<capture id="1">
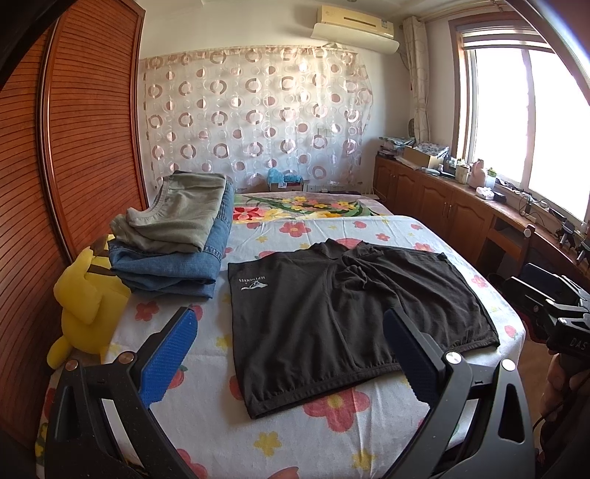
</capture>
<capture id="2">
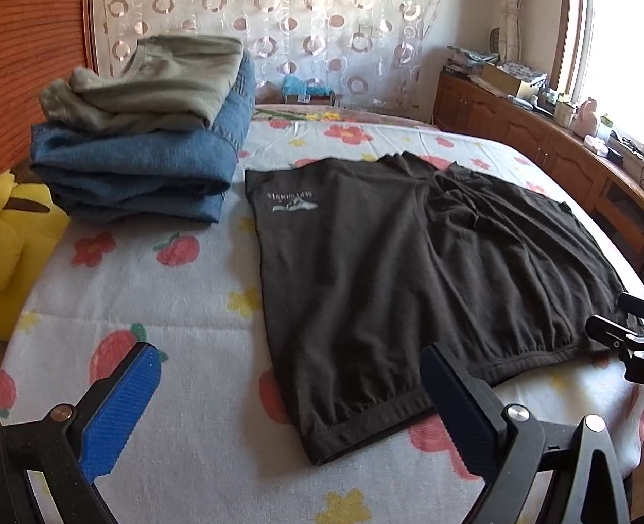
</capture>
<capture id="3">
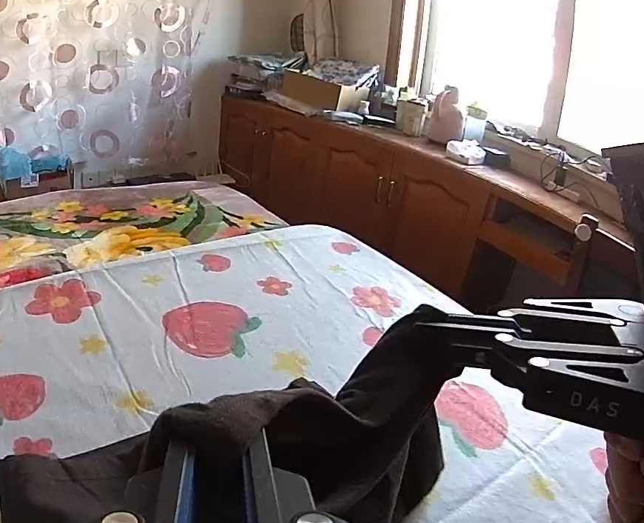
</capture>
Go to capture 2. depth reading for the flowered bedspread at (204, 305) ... 188 mm
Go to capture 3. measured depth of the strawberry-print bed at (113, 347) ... 324 mm
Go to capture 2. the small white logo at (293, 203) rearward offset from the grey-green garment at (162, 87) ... 90 mm
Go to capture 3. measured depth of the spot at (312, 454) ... 138 mm
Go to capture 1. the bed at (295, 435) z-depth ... 164 mm
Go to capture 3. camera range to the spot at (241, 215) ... 1427 mm
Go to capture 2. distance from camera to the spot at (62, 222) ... 405 mm
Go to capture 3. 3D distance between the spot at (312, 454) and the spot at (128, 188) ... 1533 mm
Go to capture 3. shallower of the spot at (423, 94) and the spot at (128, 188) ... the spot at (128, 188)
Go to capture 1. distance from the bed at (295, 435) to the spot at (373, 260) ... 327 mm
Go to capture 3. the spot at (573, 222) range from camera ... 1188 mm
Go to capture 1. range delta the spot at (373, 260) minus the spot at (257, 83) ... -1285 mm
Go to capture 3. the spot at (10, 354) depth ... 288 mm
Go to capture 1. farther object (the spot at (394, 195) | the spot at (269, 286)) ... the spot at (394, 195)
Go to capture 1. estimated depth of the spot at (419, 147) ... 1771 mm
